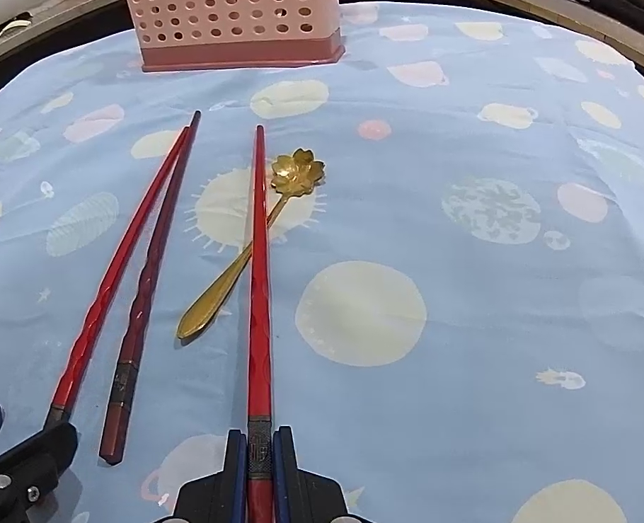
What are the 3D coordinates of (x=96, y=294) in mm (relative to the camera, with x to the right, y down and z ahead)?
(-103, 12, 182)

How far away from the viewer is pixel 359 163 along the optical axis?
9.33 inches

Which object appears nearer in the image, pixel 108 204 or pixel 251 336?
pixel 251 336

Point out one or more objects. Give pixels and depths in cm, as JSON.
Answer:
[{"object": "blue patterned cloth", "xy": [505, 356], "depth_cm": 15.3}]

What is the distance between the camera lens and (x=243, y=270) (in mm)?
189

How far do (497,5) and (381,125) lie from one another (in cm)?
50.0

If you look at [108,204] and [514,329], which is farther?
[108,204]

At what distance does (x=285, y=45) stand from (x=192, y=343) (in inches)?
10.64

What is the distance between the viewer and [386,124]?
262 mm

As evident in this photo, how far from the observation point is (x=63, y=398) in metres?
0.14

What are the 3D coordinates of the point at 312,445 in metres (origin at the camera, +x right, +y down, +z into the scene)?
(-0.002, 0.060, 0.135)

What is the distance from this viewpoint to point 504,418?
136mm

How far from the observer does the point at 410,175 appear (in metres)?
0.23

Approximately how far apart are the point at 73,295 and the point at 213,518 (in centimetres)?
15.2

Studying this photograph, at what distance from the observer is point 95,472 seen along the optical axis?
12.6 cm

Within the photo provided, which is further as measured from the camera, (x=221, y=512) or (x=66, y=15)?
(x=66, y=15)

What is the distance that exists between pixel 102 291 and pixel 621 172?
11.86 inches

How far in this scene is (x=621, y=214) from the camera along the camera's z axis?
0.659 ft
